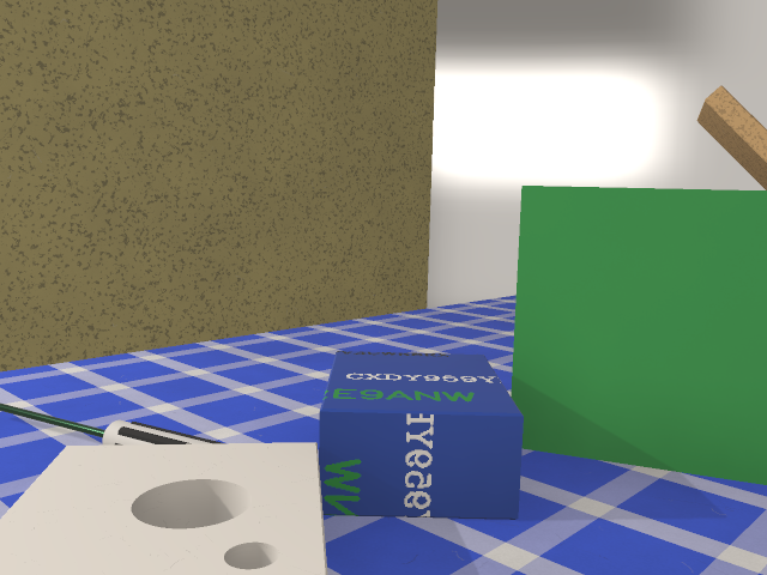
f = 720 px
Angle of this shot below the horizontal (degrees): 7
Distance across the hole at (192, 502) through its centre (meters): 0.030
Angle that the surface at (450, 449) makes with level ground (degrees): 90
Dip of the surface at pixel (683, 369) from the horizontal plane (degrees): 90
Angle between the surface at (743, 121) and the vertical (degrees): 0
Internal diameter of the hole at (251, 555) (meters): 0.012
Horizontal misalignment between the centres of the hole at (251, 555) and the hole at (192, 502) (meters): 0.033
